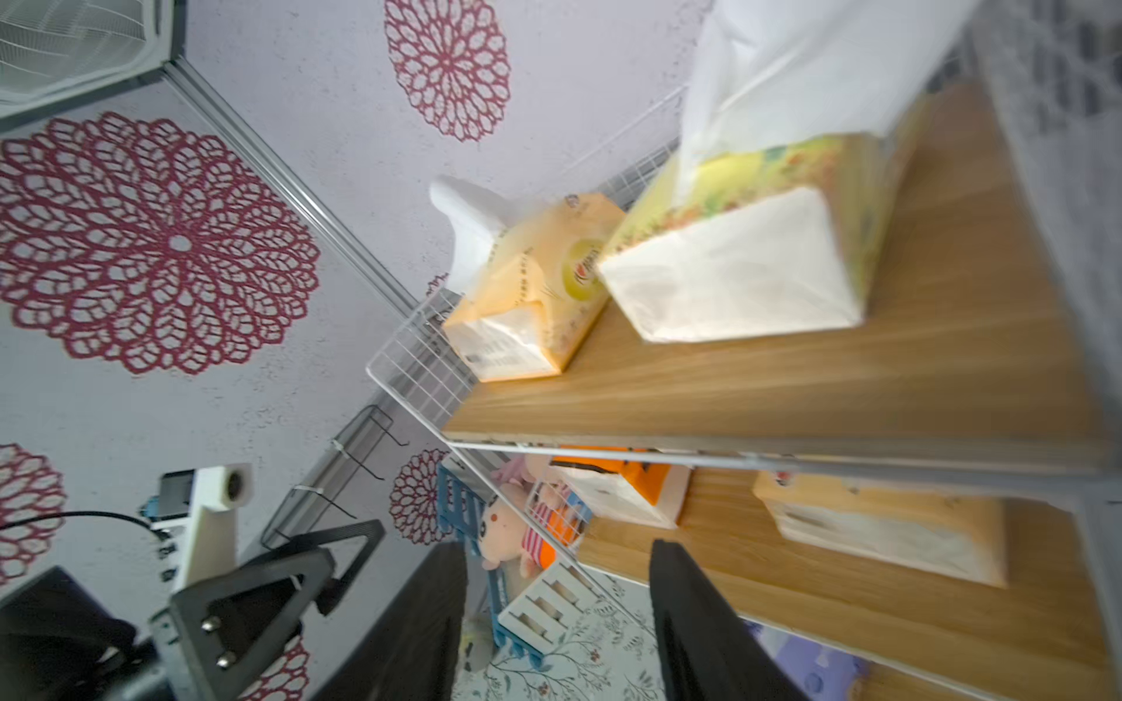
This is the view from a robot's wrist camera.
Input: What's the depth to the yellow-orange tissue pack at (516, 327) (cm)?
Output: ~23.0 cm.
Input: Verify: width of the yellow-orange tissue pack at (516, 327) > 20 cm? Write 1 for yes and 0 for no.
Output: 0
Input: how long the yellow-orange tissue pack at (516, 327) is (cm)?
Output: ~15.0 cm.
